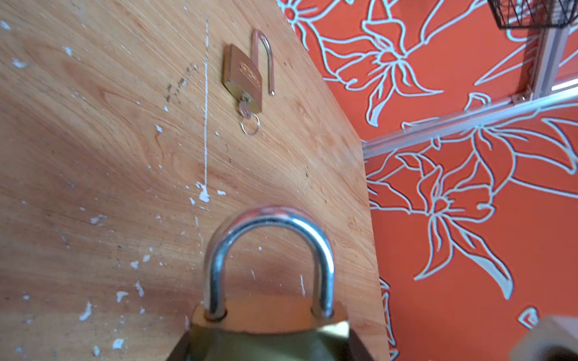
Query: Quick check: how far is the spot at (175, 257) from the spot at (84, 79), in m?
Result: Around 0.117 m, point to point.
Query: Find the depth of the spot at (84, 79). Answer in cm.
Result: 15.4 cm or so.
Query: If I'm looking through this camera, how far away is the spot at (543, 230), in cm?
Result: The camera is 60.3 cm from the spot at (543, 230).
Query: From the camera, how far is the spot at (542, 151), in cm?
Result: 65.7 cm from the camera.
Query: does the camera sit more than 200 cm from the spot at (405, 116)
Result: no
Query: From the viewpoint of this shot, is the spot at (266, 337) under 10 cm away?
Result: yes
